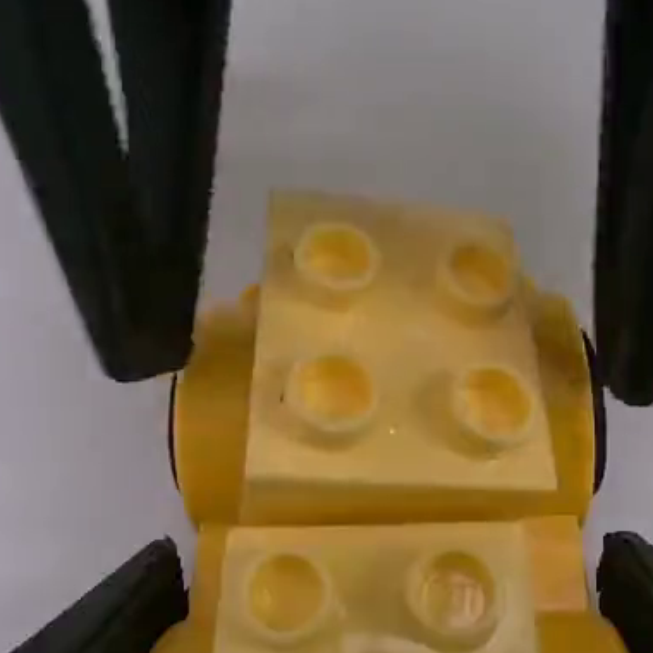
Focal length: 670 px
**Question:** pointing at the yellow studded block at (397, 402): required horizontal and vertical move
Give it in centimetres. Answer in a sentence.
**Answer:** Lining the jaws up with the yellow studded block at (397, 402) requires a translation of 0.0cm to the right and 3.4cm up.

